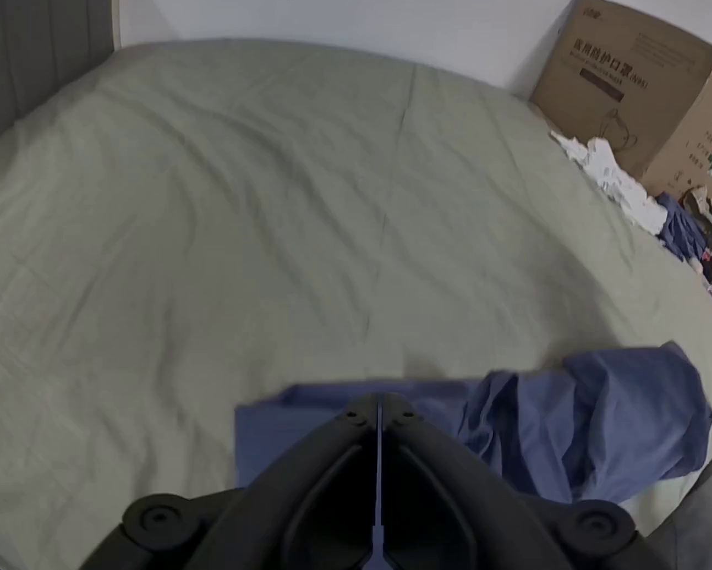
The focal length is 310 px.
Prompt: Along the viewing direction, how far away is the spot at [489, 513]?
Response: 4.8 centimetres

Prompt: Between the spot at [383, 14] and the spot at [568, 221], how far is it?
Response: 82.7 centimetres

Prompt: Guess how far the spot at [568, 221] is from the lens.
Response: 40.8 centimetres

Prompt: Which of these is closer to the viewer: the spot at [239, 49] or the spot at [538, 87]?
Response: the spot at [239, 49]

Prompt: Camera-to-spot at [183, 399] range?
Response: 18.2 centimetres

